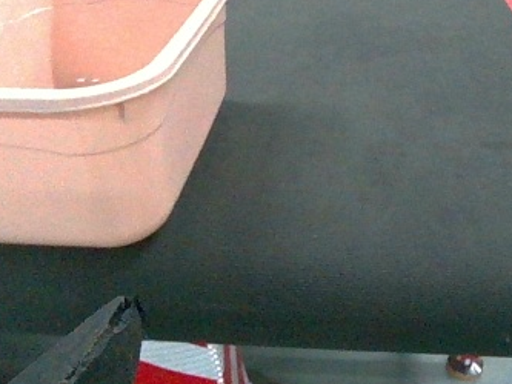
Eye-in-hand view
Looking down the gripper's axis, how far ahead of the tips is the box at (45,146)? Tell me briefly.
It's 27.4 centimeters.
If the gripper were to line up with the box at (45,146), would it shift left or right? Tell me briefly.
Should be left.
